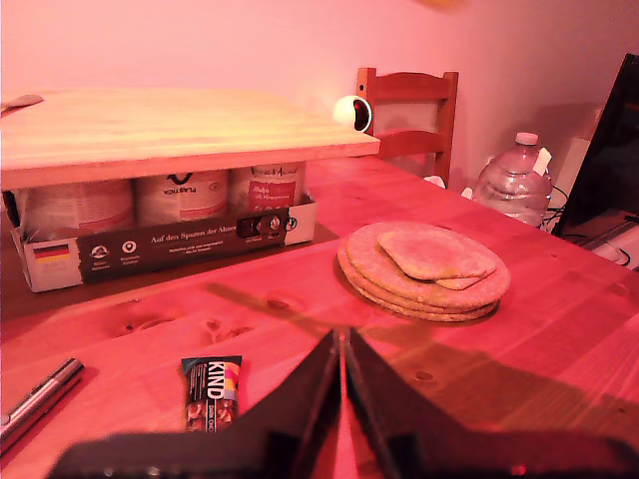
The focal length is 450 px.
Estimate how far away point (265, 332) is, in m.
0.416
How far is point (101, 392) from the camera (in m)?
0.332
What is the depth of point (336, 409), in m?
0.116
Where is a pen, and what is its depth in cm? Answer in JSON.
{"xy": [50, 391], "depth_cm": 30.9}
